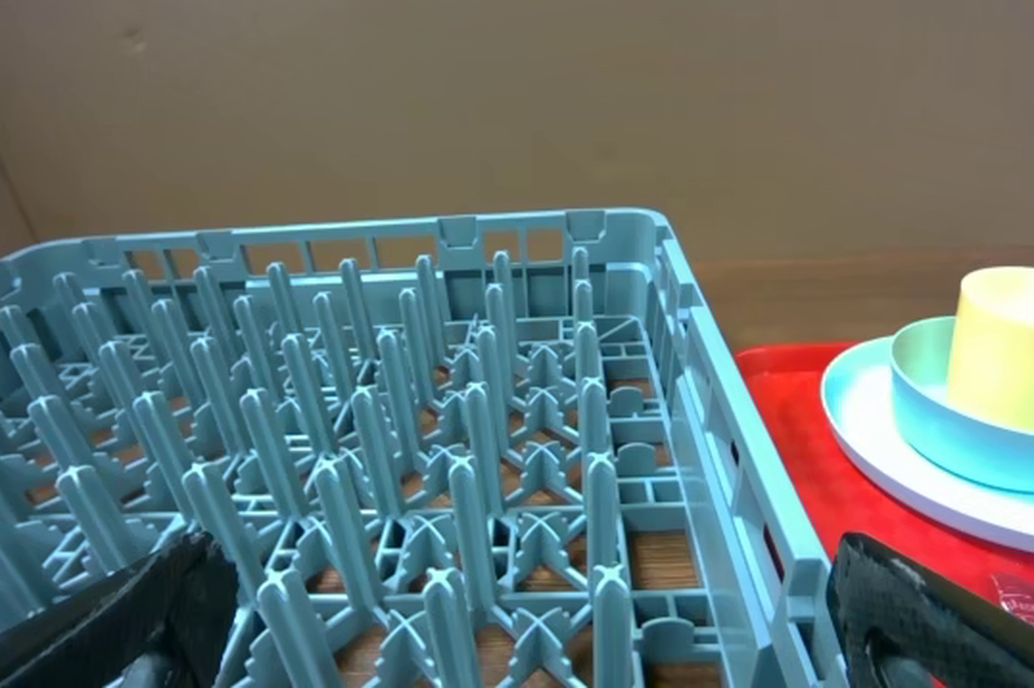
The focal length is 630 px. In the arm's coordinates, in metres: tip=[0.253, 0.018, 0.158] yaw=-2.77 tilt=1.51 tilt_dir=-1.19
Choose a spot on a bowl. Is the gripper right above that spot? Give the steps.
Bowl: at (981, 437)
Where the gripper would land: below the image
Gap right in the image ≈ 0.213 m
Gap up in the image ≈ 0.175 m
Image right, in the arm's axes = (cos(yaw), sin(yaw)) = (cos(-2.77), sin(-2.77)) = (-0.932, -0.363)
Image up, in the arm's axes = (-sin(yaw), cos(yaw)) = (0.363, -0.932)
Move = gap right × image right + gap up × image up = 0.213 × (-0.932, -0.363) + 0.175 × (0.363, -0.932) = (-0.135, -0.240) m
Goal = tip + move = (0.253, 0.018) + (-0.135, -0.240) = (0.118, -0.222) m
Length of the move = √((-0.135)² + (-0.240)²) = 0.275 m
Lined up (within 0.02 m)? 0.275 ≥ 0.02, so no
